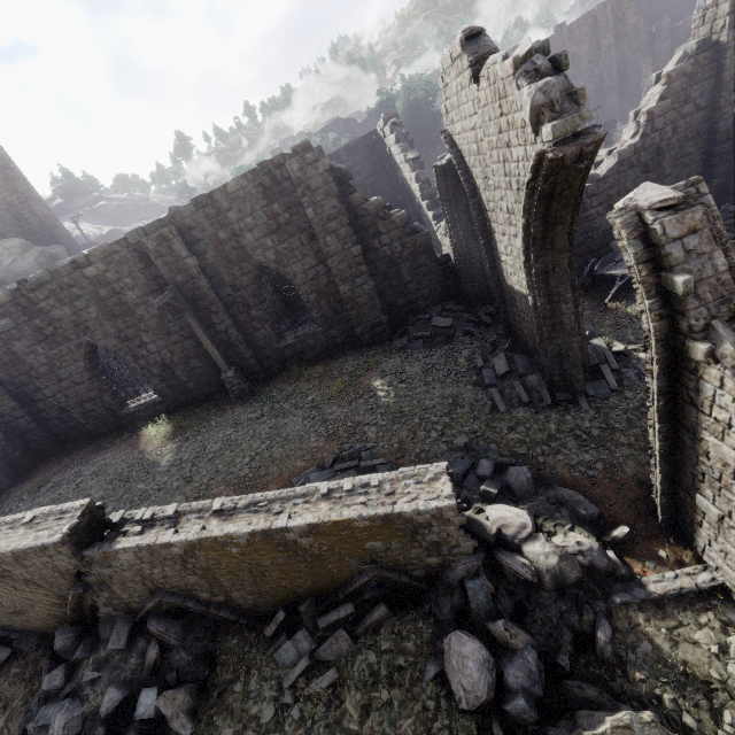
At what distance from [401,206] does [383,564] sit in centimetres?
2010

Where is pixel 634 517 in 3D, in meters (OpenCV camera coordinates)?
(4.83, 2.71, 6.65)

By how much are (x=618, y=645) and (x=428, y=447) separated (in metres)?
4.82

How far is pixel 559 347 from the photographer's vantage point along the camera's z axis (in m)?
8.26

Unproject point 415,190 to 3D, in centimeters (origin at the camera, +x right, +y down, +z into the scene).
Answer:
(228, -849, 1758)

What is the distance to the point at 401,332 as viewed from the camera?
14.4 meters

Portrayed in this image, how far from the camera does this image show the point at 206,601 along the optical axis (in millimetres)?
6926

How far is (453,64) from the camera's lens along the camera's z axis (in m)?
7.69

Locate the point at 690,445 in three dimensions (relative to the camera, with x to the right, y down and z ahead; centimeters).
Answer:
(447, 107, 509)

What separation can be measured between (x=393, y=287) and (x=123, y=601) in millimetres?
11977

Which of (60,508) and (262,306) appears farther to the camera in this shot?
(262,306)

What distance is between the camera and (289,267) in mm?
13609

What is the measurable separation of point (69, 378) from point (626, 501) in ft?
61.6

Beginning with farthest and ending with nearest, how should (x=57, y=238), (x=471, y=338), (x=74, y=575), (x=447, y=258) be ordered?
(x=57, y=238)
(x=447, y=258)
(x=471, y=338)
(x=74, y=575)

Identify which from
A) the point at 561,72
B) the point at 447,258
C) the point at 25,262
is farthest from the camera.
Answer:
the point at 25,262

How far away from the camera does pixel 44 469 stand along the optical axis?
1502cm

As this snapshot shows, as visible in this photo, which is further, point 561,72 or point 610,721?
point 561,72

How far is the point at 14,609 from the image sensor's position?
7145 millimetres

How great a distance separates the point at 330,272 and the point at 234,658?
450 inches

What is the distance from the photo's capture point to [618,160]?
42.3ft

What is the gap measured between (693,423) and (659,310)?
167cm

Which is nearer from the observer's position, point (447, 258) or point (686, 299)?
point (686, 299)

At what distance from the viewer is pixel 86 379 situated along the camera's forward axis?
48.9 ft
